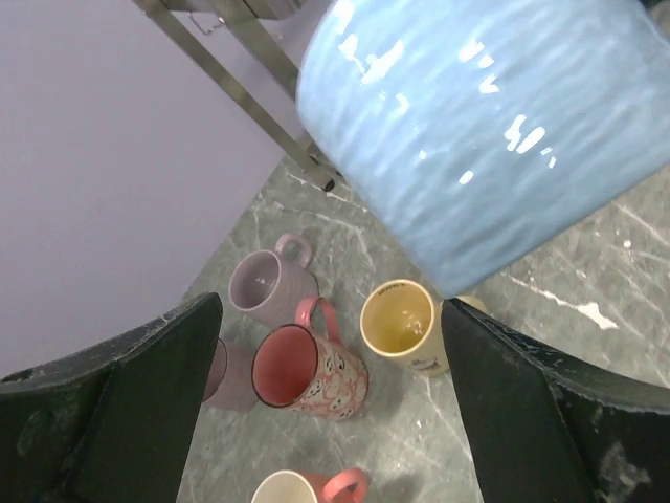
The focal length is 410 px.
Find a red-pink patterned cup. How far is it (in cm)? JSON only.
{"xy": [321, 390], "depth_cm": 41.6}
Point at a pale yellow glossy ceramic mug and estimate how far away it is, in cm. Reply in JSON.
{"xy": [401, 329], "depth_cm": 47.8}
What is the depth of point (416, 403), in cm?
45.7
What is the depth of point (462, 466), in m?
0.406
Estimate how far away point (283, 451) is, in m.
0.517
